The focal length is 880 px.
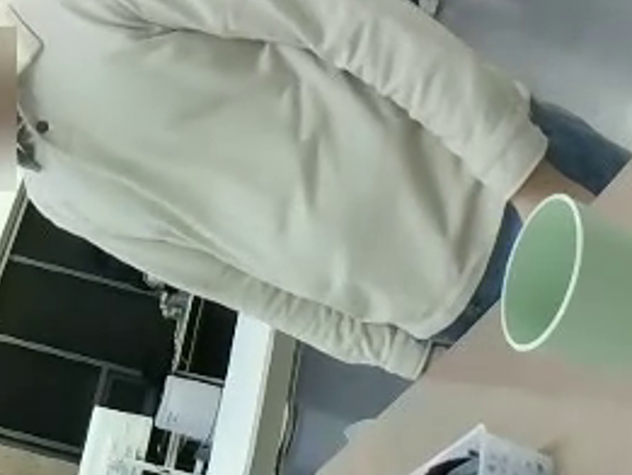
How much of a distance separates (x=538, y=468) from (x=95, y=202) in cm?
52.7

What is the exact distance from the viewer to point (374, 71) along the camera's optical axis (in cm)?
82.5

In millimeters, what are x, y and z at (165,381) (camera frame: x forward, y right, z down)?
(5351, -928, 894)

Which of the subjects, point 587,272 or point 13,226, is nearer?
point 587,272

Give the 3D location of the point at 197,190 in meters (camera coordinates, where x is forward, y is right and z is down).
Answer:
(0.889, -0.119, -0.049)

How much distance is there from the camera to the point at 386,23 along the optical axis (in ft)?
2.673

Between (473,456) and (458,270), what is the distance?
0.899 feet

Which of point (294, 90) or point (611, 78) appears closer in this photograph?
point (294, 90)

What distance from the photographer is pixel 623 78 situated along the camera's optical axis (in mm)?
2230

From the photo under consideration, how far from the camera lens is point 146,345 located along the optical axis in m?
5.750

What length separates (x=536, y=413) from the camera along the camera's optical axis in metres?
0.750

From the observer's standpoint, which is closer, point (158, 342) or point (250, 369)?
point (250, 369)

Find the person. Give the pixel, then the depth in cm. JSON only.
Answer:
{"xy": [260, 136], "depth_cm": 87.5}

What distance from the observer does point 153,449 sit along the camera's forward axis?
5.142 metres

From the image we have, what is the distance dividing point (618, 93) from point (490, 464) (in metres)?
1.807

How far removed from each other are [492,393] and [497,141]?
24.2 cm

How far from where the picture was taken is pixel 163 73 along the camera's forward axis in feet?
2.751

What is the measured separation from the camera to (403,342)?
105.9cm
